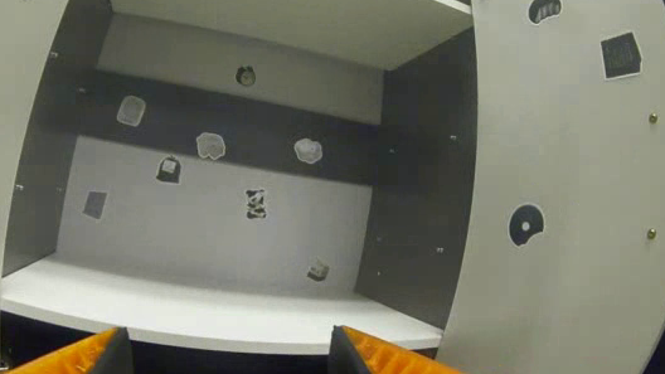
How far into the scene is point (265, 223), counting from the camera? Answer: The camera is 61.8 cm from point (265, 223).
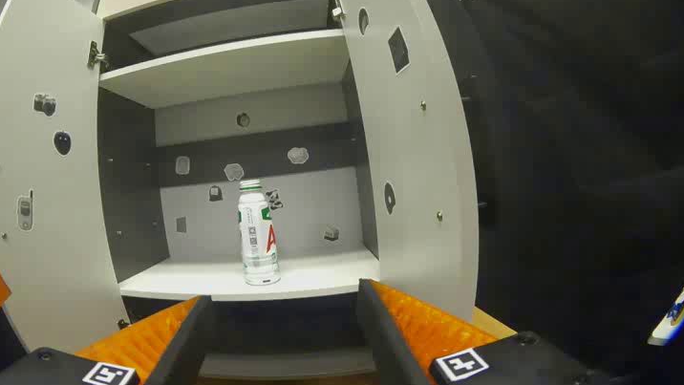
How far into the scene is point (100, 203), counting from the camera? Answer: The camera is 42.4 cm from point (100, 203).
